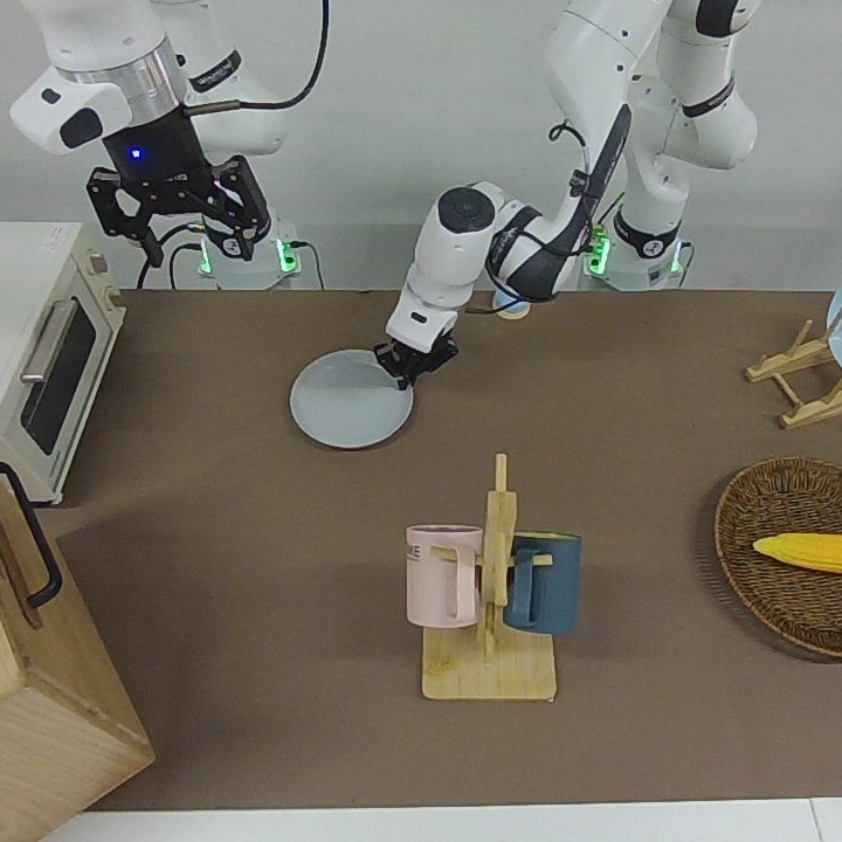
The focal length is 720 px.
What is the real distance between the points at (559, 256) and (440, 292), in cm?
15.6
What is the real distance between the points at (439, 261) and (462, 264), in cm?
2.8
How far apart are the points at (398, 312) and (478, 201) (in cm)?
17.8
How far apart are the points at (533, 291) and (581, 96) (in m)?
0.23
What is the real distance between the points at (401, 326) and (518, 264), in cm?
16.9
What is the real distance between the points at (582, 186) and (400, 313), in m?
0.28
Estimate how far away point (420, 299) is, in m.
0.93
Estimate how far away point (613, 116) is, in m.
0.85
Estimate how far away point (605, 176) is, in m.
0.87
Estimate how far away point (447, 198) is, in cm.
84.7
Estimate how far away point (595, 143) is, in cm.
85.7
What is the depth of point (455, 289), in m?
0.90
